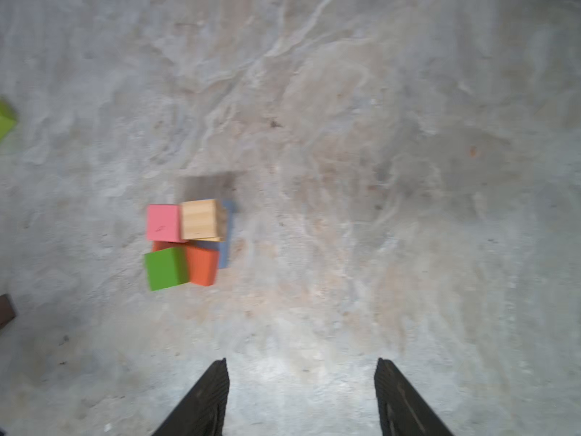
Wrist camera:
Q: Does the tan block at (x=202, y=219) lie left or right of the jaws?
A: Left
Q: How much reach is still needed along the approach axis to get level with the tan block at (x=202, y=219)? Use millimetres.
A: About 124 mm
